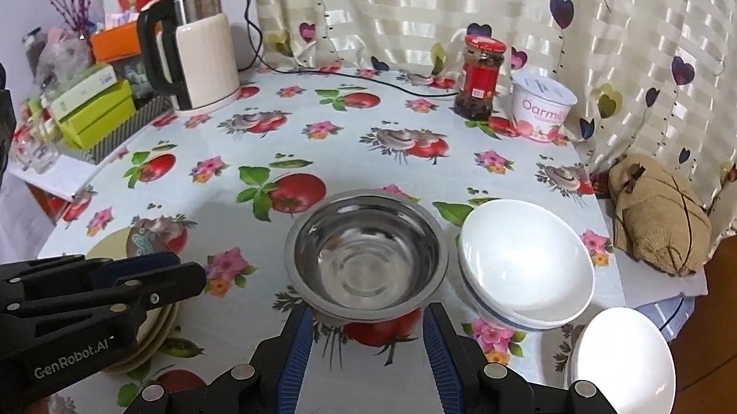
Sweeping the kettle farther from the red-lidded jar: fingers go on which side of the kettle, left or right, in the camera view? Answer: right
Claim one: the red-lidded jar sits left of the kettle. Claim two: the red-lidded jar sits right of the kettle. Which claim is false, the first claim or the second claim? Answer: the first claim
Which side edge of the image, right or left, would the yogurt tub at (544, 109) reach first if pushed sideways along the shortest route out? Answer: right
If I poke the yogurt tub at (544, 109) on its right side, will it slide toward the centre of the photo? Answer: yes
